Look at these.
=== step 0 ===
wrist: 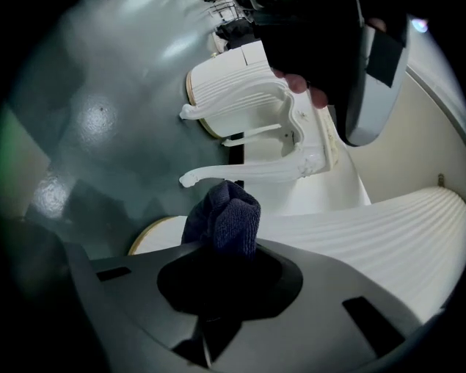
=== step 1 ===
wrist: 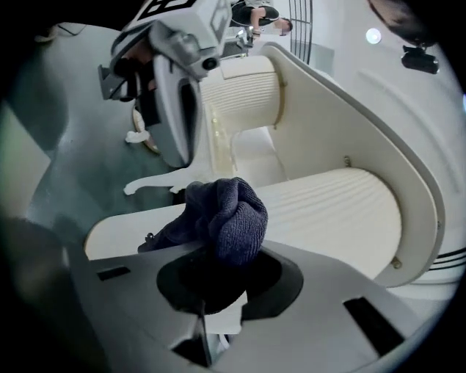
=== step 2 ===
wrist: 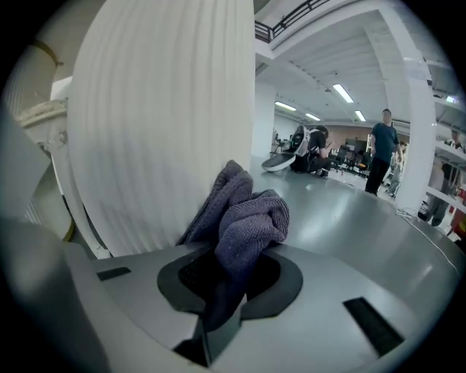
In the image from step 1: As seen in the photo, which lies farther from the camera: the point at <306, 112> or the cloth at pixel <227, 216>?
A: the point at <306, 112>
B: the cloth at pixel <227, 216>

A

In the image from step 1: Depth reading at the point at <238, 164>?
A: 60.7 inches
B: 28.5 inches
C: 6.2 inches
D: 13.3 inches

B

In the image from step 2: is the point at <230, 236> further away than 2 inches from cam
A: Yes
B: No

A

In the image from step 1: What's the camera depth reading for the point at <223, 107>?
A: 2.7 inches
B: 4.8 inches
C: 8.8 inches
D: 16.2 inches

D

